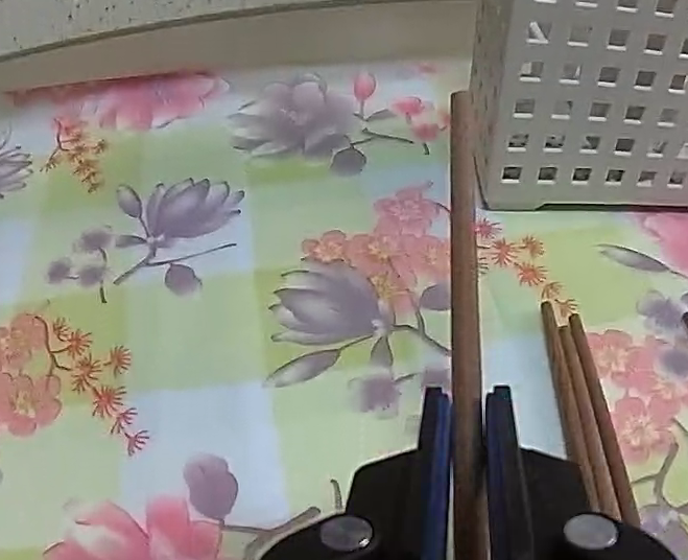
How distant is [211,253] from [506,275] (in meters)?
0.13

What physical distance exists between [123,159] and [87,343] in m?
0.12

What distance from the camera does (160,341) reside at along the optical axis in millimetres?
251

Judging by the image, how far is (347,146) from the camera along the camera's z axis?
0.34 meters

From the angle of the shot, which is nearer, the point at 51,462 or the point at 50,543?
the point at 50,543

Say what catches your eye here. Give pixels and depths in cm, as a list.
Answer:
- cloth [53, 295]: 26.9 cm
- white basket [627, 65]: 23.6 cm

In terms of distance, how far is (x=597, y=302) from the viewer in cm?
25.7

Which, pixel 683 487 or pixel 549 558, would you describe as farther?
pixel 683 487

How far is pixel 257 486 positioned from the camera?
207mm

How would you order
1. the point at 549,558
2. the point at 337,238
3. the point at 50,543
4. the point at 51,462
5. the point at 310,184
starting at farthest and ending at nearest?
the point at 310,184, the point at 337,238, the point at 51,462, the point at 50,543, the point at 549,558

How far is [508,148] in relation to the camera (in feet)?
0.89

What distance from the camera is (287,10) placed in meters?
0.35

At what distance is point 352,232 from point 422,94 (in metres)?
0.13

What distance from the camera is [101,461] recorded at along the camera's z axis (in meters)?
0.21

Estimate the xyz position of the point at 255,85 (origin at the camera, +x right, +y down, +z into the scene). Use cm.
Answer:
(-5.7, -11.8, 38.3)

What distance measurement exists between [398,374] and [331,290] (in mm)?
50

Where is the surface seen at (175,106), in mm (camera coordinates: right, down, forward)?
(-104, -102, 370)

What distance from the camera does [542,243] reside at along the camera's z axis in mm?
283
